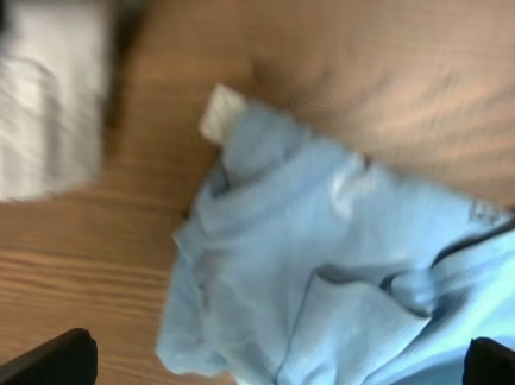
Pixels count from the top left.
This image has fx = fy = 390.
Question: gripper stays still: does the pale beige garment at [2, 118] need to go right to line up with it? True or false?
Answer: true

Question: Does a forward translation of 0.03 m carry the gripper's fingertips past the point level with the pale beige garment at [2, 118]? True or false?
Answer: false

